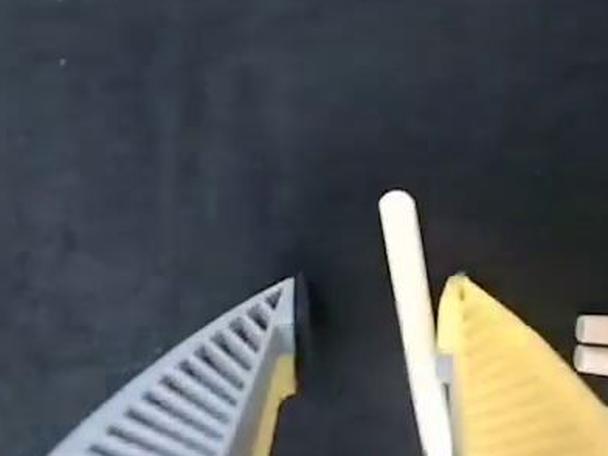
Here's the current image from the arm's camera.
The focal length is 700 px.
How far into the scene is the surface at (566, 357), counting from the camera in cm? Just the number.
12
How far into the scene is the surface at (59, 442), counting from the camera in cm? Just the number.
13
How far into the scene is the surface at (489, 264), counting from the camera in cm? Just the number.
12
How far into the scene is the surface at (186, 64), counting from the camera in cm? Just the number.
11
